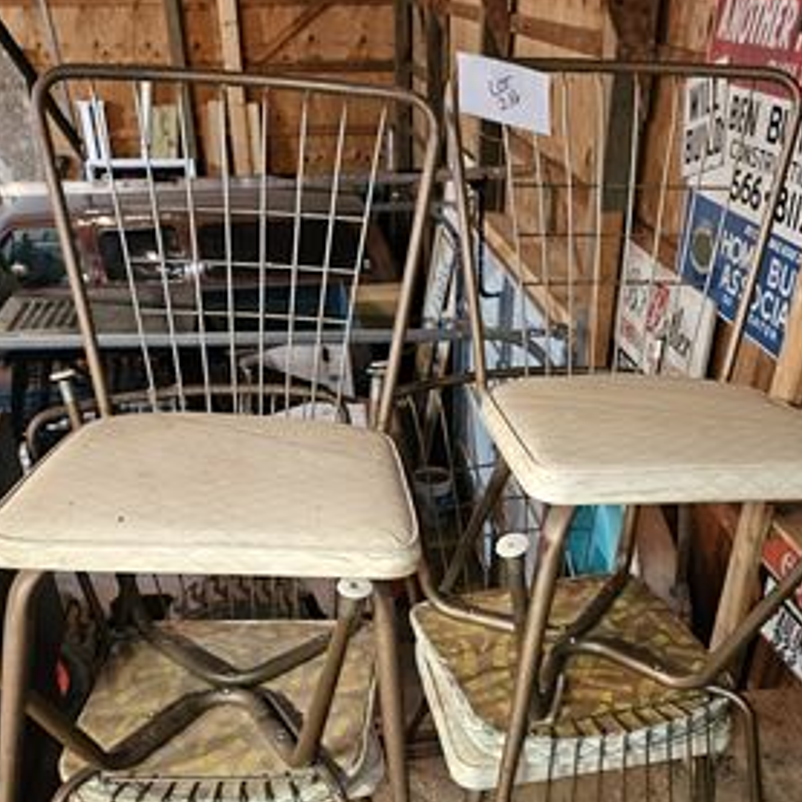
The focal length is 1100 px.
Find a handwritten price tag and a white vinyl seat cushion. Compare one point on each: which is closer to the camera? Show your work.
Handwritten price tag: pixel (503, 93), depth ≈ 126.0 cm
White vinyl seat cushion: pixel (214, 500), depth ≈ 95.3 cm
Comparison: 95.3 < 126.0
Closer: white vinyl seat cushion
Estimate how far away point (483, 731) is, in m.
1.139
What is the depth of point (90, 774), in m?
1.087
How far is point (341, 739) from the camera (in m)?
1.155
